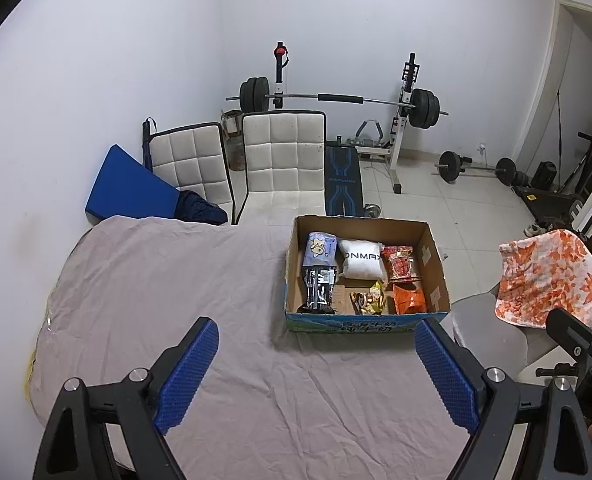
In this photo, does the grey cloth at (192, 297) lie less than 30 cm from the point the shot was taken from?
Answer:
No.
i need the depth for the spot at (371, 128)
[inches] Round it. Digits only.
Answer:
85
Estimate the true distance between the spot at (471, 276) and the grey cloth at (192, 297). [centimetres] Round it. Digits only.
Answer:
163
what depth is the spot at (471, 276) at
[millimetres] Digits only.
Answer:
1451
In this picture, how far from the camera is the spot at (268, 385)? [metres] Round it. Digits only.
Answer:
0.47
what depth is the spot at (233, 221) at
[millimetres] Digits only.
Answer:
1251
